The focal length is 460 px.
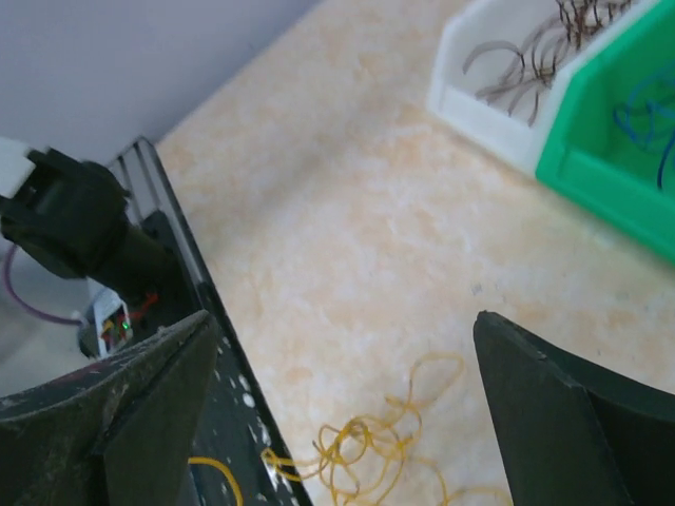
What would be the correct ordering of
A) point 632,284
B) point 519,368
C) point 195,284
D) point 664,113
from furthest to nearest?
point 195,284
point 664,113
point 632,284
point 519,368

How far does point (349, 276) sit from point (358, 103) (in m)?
0.211

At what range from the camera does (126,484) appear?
90 millimetres

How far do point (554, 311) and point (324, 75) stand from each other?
396mm

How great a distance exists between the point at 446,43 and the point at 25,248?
1.189 feet

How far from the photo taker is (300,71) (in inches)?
22.56

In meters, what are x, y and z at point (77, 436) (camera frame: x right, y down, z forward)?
(-0.042, 0.030, 0.075)

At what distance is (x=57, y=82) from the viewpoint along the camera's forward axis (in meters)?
0.615

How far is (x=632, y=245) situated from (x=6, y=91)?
2.340 ft

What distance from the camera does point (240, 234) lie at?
0.455 meters

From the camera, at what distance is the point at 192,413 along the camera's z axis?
0.127 m

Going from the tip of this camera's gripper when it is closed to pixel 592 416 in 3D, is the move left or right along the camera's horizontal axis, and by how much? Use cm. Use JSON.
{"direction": "right", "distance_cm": 4.0}

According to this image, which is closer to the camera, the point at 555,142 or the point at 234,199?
the point at 555,142

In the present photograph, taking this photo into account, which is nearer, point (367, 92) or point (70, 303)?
point (367, 92)

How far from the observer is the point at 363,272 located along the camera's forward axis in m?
0.354

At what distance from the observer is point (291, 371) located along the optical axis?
0.338 metres

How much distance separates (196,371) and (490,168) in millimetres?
285

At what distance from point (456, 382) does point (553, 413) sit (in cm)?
19.1

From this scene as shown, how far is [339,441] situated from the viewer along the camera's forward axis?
0.291 m

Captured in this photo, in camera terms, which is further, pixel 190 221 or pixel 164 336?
pixel 190 221

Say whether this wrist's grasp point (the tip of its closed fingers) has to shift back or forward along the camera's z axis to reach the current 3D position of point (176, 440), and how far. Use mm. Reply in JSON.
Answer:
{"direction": "back", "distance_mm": 34}

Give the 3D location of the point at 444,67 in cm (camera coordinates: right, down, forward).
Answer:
(8.2, -14.1, 34.5)

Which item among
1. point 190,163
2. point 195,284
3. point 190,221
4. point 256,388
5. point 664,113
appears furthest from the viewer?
point 190,163

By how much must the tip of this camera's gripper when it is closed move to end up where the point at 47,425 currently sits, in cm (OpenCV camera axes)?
(-4.6, 0.4, -8.1)

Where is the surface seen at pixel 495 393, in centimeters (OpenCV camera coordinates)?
(4.5, 4.0, 12.7)

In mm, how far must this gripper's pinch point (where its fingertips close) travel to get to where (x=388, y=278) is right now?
194

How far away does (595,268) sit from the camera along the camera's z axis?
267mm
